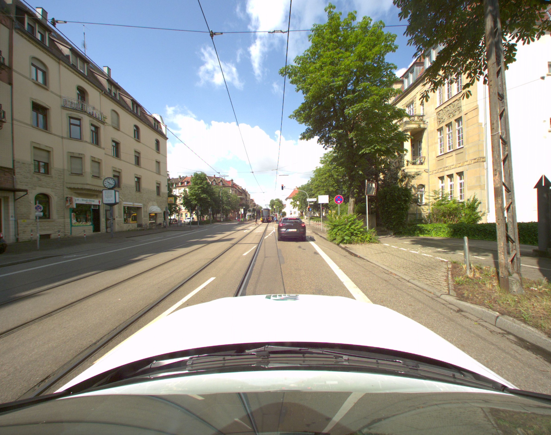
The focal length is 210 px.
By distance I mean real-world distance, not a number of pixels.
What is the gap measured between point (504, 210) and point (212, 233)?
65.1ft

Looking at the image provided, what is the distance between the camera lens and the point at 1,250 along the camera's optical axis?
10241 millimetres

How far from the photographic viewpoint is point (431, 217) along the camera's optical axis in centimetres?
1535

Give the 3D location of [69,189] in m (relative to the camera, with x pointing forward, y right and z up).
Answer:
(18.10, -18.41, 2.32)

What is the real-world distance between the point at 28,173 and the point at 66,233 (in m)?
5.25

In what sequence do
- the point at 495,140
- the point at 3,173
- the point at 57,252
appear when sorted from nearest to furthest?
the point at 495,140 → the point at 57,252 → the point at 3,173

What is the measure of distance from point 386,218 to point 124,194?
28.5 metres

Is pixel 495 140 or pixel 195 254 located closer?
pixel 495 140

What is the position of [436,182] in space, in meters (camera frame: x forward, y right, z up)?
(17.64, 13.42, 2.87)

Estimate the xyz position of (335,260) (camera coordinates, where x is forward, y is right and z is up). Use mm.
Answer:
(7234, 1959, -1519)

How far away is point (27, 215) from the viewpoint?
1501 centimetres

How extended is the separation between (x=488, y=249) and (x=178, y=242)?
16222 millimetres

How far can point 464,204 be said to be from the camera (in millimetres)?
14992

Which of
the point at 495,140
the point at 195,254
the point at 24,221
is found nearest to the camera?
the point at 495,140

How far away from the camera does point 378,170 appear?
52.9 feet

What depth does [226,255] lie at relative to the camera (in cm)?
827

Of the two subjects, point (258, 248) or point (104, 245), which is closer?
point (258, 248)

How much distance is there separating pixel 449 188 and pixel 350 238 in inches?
454

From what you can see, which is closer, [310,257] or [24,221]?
[310,257]

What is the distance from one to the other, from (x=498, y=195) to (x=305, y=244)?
8147 mm

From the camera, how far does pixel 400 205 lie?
13096 mm

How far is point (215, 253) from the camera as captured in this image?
340 inches

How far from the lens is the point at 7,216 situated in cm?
1404
